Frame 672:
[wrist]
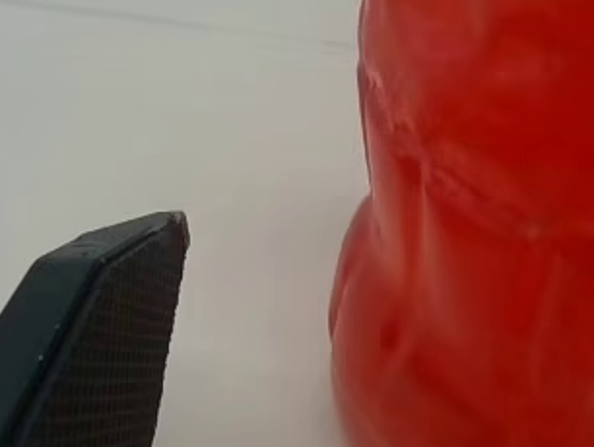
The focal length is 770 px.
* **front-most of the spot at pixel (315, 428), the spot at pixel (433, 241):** the spot at pixel (433, 241)
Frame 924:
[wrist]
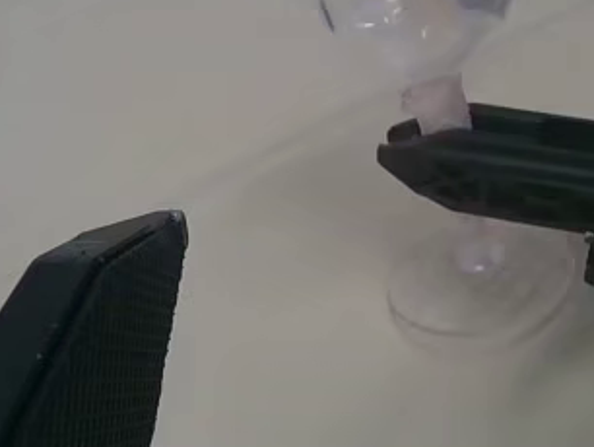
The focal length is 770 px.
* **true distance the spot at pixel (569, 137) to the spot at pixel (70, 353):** 18.8 centimeters
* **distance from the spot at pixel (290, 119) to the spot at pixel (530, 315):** 16.6 centimeters
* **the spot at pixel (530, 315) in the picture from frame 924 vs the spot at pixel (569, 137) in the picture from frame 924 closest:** the spot at pixel (569, 137) in the picture from frame 924
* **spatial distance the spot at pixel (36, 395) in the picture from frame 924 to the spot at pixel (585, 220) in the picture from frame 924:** 18.0 centimeters
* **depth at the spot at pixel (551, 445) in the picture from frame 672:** 9.8 centimeters
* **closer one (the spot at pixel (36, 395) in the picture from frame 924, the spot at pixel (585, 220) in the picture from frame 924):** the spot at pixel (36, 395) in the picture from frame 924
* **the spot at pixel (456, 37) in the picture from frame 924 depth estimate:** 20.6 centimeters
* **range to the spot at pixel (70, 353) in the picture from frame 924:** 7.0 centimeters
